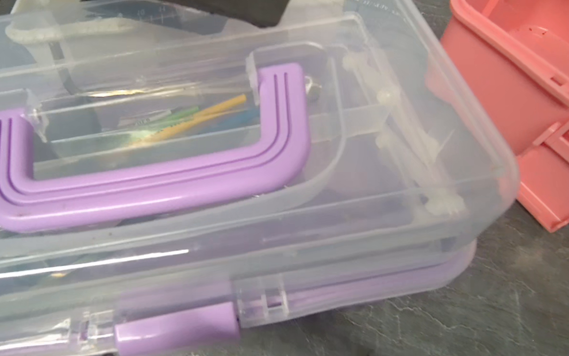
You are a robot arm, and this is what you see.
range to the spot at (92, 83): 145 mm
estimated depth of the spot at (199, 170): 111 mm
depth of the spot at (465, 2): 255 mm
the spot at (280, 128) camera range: 120 mm
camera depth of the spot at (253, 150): 117 mm
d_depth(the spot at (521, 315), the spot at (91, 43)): 80 mm
